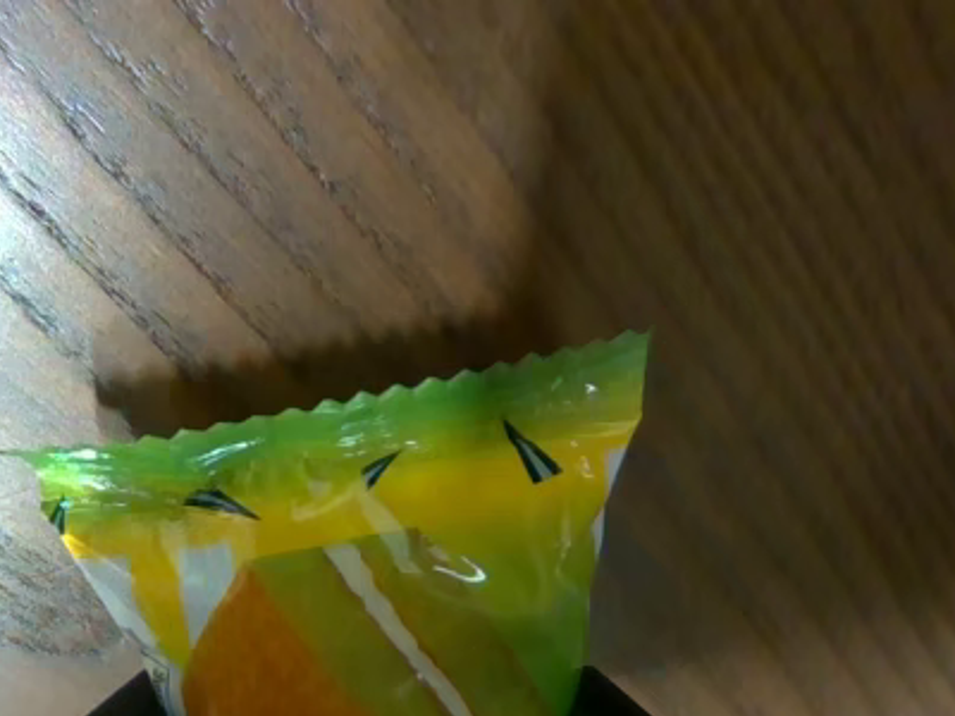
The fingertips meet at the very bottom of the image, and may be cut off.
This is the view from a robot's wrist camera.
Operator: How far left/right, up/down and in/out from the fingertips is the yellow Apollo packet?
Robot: 0.002 m to the left, 0.031 m up, 0.012 m back.
